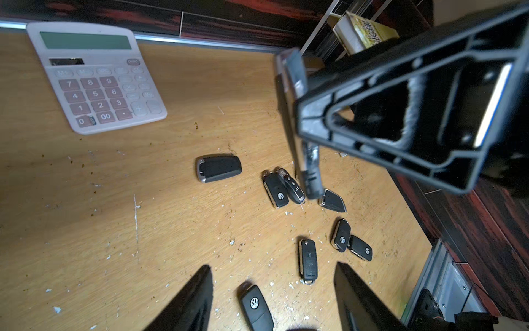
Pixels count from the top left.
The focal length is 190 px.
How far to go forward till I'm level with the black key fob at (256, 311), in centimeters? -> 8.8 centimeters
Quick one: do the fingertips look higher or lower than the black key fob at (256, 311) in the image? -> Higher
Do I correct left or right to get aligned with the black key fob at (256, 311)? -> Left
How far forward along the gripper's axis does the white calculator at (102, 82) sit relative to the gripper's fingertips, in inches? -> 9.2 inches
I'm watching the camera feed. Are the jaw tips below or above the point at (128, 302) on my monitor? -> Above
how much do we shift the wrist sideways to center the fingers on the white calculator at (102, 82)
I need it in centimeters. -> Left 24.9 centimeters
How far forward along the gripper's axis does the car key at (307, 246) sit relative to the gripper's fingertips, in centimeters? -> 18.4 centimeters
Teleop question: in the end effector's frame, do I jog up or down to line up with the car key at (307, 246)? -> Down
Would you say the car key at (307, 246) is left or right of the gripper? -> Right
